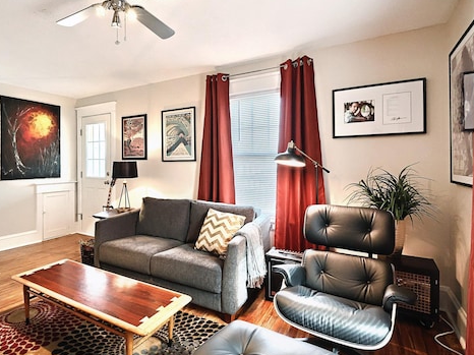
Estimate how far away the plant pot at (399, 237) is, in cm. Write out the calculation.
Edges: (401, 219), (399, 254)
True size ≈ 28.0 cm
Size in the image = √((401 − 399)² + (254 − 219)²) = 35 px
Focal length ≈ 280 px
Distance = focal length × true size ÷ size in the image = 280 × 28.0 ÷ 35 = 224.0 cm
